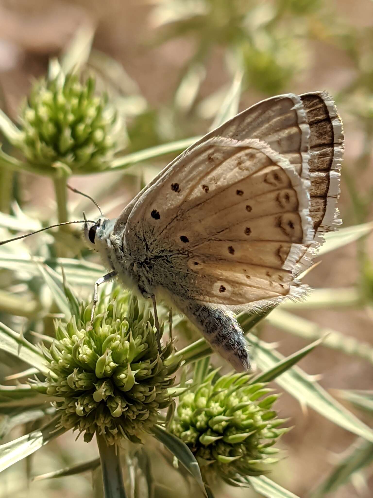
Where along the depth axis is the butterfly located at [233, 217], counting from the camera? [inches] From where the picture was taken, the butterfly located at [233, 217] is about 2.0 in away.
